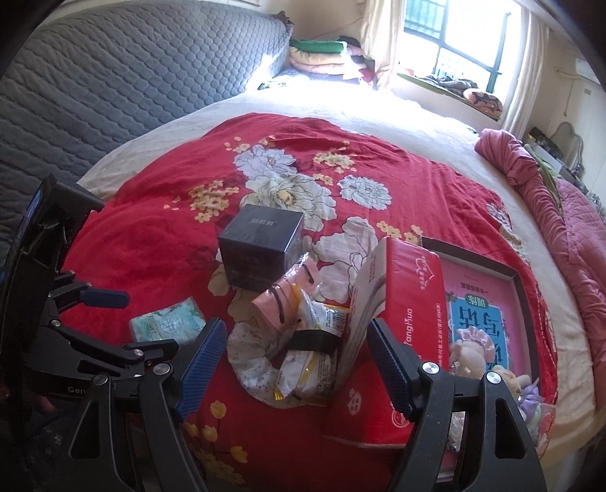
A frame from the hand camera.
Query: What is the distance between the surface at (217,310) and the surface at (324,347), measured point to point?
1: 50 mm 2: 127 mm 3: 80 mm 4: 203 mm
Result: 2
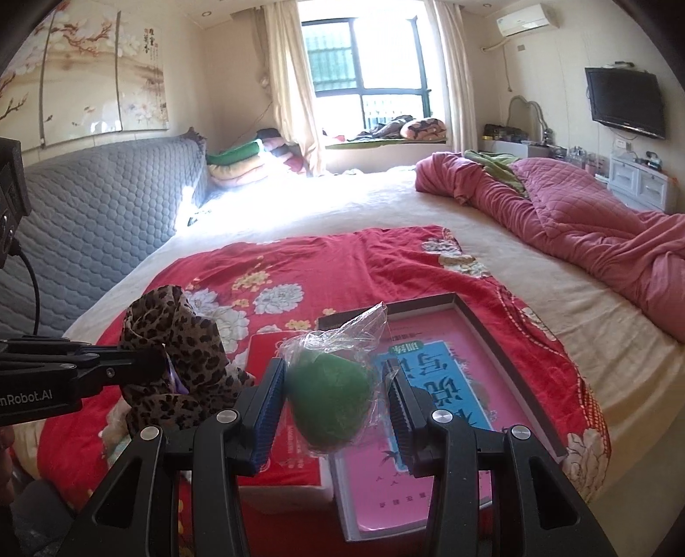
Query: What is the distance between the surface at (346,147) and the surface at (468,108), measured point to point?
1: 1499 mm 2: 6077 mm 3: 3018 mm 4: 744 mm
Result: 1
